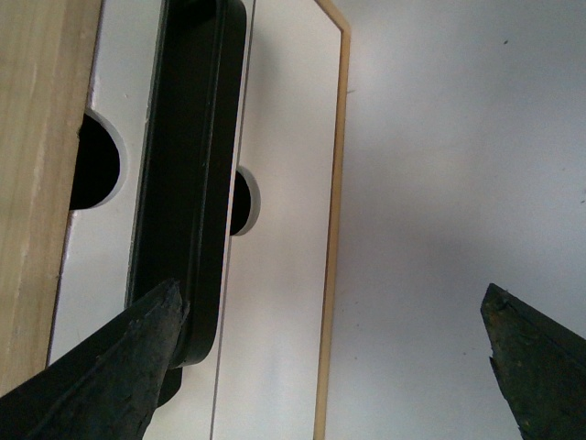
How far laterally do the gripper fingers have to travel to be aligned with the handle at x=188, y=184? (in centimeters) left: 5.1 cm
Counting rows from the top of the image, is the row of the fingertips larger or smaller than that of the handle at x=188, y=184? larger
